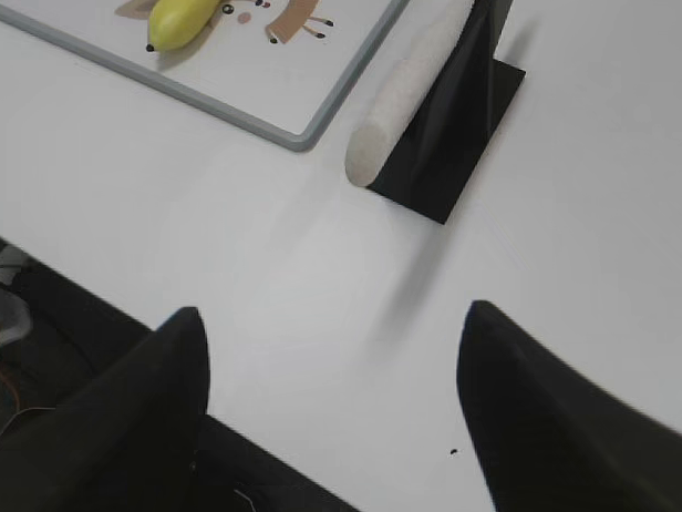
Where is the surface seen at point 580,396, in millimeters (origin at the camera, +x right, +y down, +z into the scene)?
(36, 21, 82)

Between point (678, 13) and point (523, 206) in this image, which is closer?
point (523, 206)

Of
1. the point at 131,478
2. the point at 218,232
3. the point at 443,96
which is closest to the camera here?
the point at 131,478

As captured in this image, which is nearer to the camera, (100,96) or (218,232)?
(218,232)

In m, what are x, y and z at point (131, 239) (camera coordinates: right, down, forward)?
(-0.144, -0.011, 0.375)

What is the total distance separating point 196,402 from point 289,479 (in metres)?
0.240

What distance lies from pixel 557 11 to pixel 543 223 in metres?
0.206

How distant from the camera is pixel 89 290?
0.362m

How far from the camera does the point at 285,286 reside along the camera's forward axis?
0.361 metres

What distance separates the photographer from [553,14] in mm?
457

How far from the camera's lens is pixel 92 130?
0.413 metres

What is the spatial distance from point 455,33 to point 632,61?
247 mm

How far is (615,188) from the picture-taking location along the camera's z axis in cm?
39.1

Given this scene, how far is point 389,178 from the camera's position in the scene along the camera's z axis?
374mm

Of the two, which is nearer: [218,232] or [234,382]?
[234,382]

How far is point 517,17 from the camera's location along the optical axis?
1.497ft

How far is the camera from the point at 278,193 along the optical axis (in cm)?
39.0

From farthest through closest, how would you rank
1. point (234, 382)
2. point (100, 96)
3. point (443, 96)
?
point (100, 96) → point (234, 382) → point (443, 96)

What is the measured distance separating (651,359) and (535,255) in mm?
93

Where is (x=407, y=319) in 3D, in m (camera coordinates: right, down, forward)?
(0.043, 0.041, 0.352)

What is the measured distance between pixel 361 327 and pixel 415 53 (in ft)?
0.569

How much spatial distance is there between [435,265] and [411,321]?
0.044 meters

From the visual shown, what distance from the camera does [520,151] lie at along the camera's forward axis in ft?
1.325
